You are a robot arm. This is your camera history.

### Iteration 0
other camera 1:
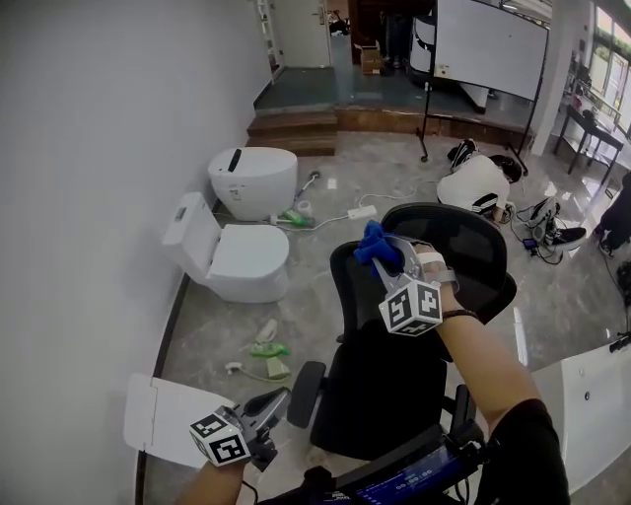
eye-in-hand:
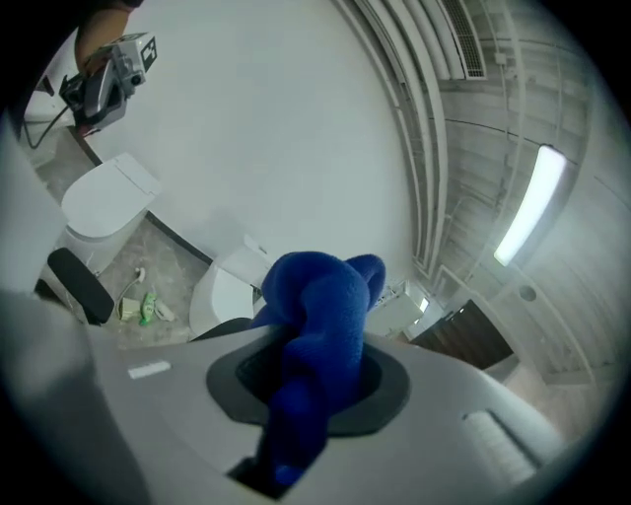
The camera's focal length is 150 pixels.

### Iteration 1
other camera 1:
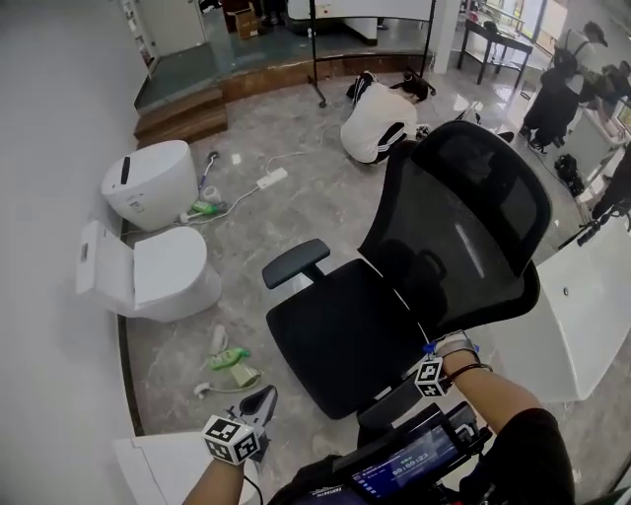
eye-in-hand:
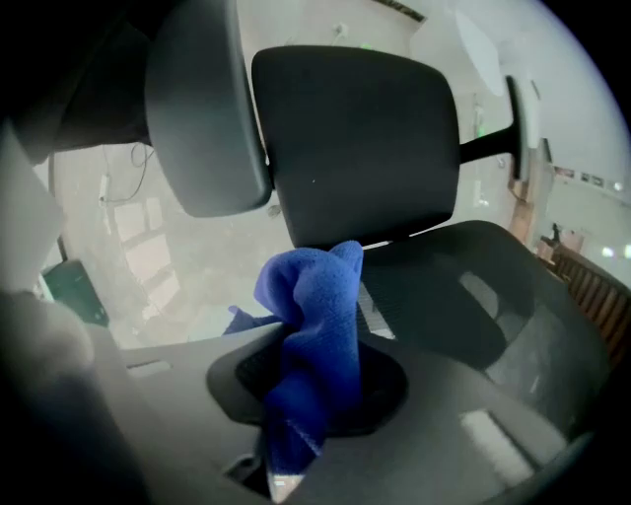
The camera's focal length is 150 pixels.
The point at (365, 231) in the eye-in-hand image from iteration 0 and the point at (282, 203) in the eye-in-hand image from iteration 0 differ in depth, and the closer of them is the point at (282, 203) in the eye-in-hand image from iteration 0.
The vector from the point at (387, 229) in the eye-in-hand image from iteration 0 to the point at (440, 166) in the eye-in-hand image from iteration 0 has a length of one hundred ten centimetres.
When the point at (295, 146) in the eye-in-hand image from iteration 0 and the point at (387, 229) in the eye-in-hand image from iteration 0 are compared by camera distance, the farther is the point at (387, 229) in the eye-in-hand image from iteration 0.
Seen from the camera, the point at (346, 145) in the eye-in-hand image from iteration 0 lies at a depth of one hundred twenty-one centimetres.
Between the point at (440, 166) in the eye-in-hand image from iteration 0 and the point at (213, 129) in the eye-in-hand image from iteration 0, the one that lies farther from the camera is the point at (440, 166) in the eye-in-hand image from iteration 0.
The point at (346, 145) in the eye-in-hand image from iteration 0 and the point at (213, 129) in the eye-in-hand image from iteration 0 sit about one hundred fourteen centimetres from each other.
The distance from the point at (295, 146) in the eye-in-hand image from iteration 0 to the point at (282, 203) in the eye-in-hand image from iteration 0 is fifty-three centimetres.
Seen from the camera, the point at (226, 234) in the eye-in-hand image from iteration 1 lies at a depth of seventy-nine centimetres.
